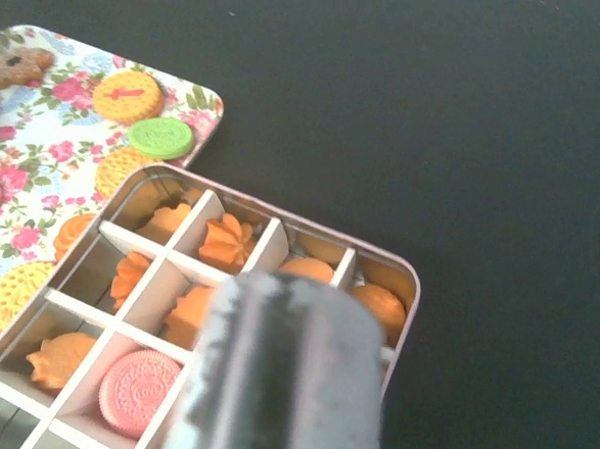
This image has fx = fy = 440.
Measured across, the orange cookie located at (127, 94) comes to 5.1 cm.
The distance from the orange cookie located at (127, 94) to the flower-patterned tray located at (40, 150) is 7.5 cm.
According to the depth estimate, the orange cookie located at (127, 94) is 33.5 cm from the camera.
